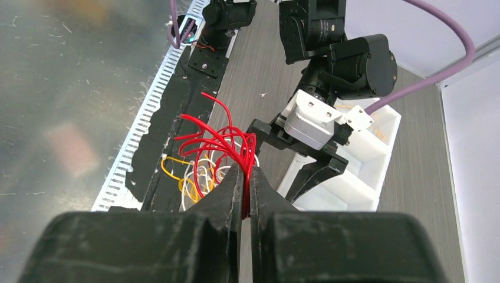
Is the target, the white divided tray @ x=348, y=193, left or right of where the fingers are? right
Robot, how far forward along the approach axis is the white divided tray @ x=348, y=193 from your fingertips in cm? Number only. 16.9
